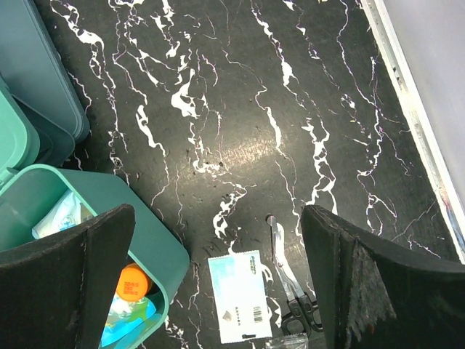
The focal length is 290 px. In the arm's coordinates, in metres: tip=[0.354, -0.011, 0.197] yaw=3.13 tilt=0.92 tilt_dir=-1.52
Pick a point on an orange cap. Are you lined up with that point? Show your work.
Orange cap: pixel (134, 283)
Where the gripper would land if lowered straight down: (234, 198)
Offset right in the picture ≈ -0.077 m
Offset up in the picture ≈ -0.068 m
Picture right, in the arm's axes = (cos(yaw), sin(yaw)) = (cos(3.13), sin(3.13)) = (-1.000, 0.012)
Picture up, in the arm's axes = (-sin(yaw), cos(yaw)) = (-0.012, -1.000)
Move = offset right * picture right + offset up * picture up = -0.077 * (-1.000, 0.012) + (-0.068) * (-0.012, -1.000) = (0.078, 0.067) m
Target = tip + move = (0.354, -0.011) + (0.078, 0.067) = (0.432, 0.056) m
Length of the move = sqrt(0.078^2 + 0.067^2) = 0.103 m
Lined up (within 0.02 m)? 0.103 >= 0.02, so no
